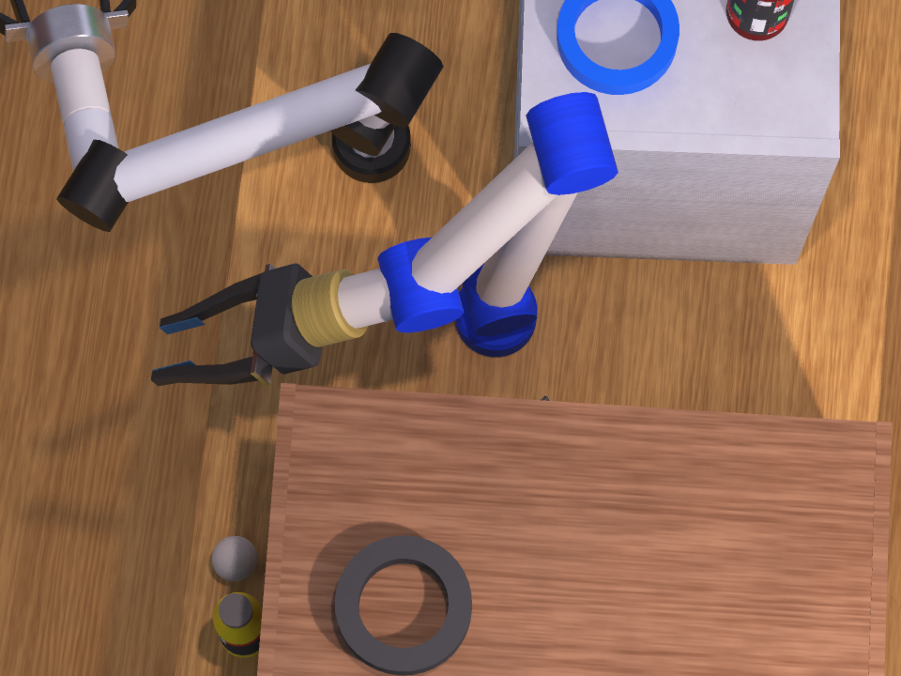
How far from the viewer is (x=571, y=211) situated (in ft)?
9.275

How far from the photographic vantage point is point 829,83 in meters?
2.660

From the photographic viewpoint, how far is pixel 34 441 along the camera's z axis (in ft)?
12.035

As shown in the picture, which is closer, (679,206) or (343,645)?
(343,645)

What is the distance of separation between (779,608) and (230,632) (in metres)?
0.506

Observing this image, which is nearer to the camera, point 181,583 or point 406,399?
point 406,399

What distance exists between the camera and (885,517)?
2627mm

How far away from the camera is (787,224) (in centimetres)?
284.2

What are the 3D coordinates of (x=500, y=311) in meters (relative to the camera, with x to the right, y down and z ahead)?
(0.046, -0.025, 2.830)

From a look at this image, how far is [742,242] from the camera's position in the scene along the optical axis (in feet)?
9.529

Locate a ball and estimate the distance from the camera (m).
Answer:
[235,559], 2.854 m

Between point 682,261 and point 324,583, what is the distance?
0.565m

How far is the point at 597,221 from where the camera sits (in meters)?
2.853

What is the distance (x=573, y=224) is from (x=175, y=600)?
966mm

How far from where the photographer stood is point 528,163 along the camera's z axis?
2.480 m

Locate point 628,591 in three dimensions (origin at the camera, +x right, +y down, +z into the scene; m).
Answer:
(0.151, 0.215, 2.611)

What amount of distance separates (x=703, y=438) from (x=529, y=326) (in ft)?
1.065

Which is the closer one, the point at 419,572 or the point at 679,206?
the point at 419,572
